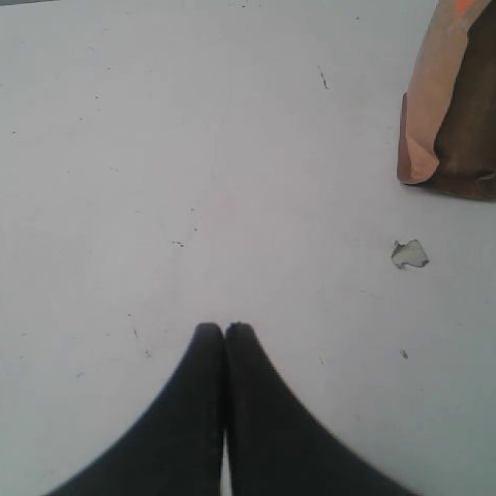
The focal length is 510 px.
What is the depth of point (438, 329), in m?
0.257
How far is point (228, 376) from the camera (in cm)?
9.1
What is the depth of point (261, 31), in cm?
53.0
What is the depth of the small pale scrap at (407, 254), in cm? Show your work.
True span ≈ 1.9 cm
Edge pixels: (391, 255), (425, 253)
Span in the image = sqrt((425 - 391)^2 + (255 - 253)^2) = 34 px
Distance = focal length * true span / span in the image = 510 * 1.9 / 34 = 28.5 cm
